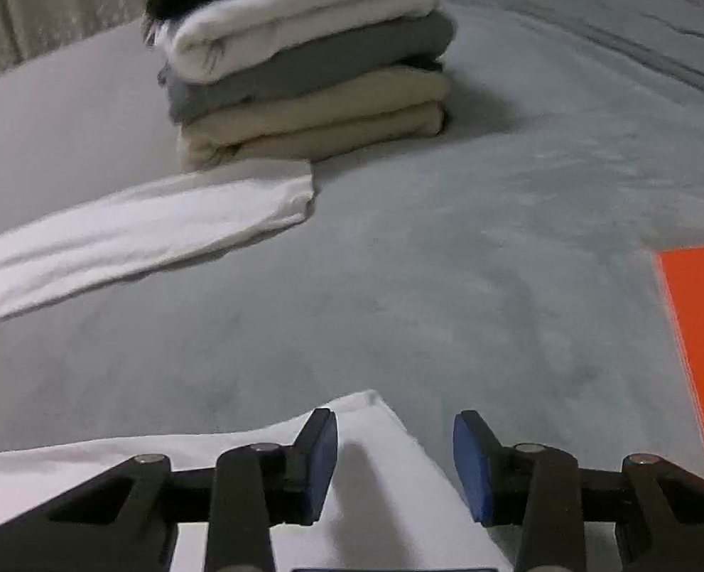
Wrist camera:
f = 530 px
depth reading for point column 373, row 403: 19.1cm.
depth reading for point column 10, row 77: 105.4cm.
depth reading for point column 226, row 387: 20.9cm.
depth reading for point column 87, row 464: 18.3cm.
